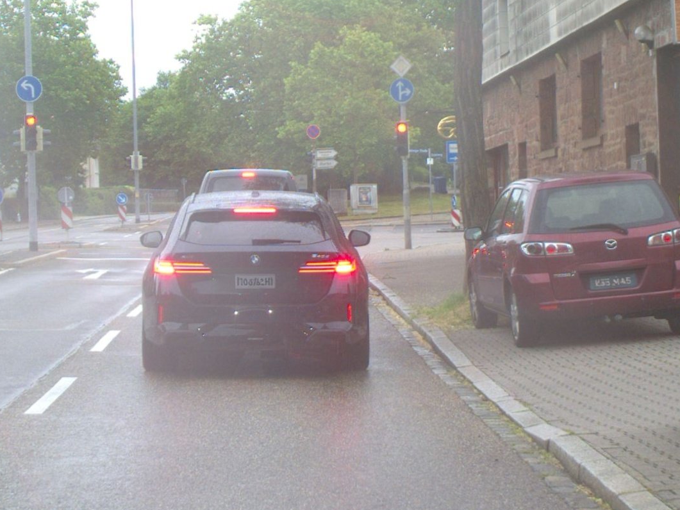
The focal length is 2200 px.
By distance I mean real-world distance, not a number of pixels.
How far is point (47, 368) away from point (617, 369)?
15.8 feet

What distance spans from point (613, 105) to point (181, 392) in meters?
17.3

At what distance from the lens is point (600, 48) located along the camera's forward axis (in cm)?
3316

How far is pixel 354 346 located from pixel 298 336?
0.45 m

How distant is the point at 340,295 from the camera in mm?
17378

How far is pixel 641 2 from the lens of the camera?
95.0 feet

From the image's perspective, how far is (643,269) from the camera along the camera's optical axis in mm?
19113

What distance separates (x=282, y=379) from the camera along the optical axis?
1742 centimetres

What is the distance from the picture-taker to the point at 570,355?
19.1m

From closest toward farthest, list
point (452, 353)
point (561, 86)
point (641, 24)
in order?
point (452, 353) → point (641, 24) → point (561, 86)

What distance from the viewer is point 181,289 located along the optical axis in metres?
17.4

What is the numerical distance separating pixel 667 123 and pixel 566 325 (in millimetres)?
9761

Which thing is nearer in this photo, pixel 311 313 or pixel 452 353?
pixel 311 313

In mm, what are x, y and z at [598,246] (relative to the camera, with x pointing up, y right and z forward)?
(71, 2244, 19153)

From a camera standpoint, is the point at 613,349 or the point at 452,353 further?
the point at 452,353

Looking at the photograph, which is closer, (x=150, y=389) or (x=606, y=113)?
(x=150, y=389)

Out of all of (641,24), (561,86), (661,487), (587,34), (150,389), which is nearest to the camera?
(661,487)

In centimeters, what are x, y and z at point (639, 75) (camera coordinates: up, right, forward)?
(246, 414, 3046)

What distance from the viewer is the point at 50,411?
15.0 meters

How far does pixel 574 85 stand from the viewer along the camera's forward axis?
37.2 m

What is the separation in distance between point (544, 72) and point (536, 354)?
1981 centimetres

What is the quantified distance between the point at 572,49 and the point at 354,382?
18494 millimetres

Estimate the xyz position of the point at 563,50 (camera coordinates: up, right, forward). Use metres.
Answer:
(3.25, 3.58, 35.27)
